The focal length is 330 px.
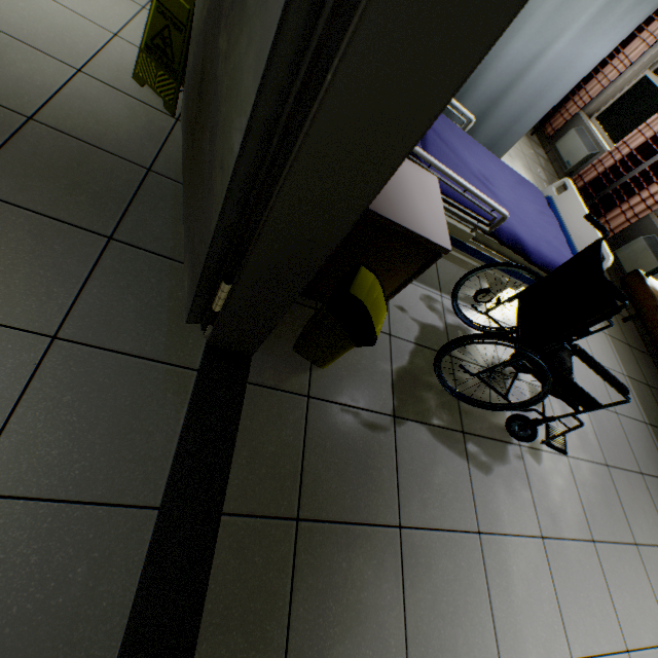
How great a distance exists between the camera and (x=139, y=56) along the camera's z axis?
184 cm

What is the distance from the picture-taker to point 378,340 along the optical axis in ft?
6.34

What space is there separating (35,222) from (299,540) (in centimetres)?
163

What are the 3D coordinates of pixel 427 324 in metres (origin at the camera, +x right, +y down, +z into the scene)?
(0.66, -0.03, 2.22)

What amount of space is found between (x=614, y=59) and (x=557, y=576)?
7.67 m

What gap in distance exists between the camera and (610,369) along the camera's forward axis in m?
3.30

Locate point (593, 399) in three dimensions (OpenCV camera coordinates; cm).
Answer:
(136, 36, 169)

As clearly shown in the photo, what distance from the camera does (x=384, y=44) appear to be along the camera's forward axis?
514 mm

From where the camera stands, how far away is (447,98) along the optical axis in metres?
0.57

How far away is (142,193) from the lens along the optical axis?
1611 mm

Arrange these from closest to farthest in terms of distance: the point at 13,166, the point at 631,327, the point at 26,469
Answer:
the point at 26,469
the point at 13,166
the point at 631,327

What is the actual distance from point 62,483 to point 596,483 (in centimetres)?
308

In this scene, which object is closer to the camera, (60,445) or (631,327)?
(60,445)

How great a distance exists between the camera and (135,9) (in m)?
2.24

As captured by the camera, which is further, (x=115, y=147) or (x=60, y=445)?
(x=115, y=147)

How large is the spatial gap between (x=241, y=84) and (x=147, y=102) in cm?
162

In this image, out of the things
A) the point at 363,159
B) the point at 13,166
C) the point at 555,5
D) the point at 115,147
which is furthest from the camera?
the point at 555,5

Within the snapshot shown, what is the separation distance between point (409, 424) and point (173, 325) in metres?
1.27

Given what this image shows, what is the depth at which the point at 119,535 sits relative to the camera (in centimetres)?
102

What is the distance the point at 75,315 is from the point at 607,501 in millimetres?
3324

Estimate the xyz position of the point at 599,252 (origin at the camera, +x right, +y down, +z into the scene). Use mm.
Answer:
(1336, -378, 1623)

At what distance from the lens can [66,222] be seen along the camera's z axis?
1.37m

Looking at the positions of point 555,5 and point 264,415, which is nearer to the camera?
point 264,415
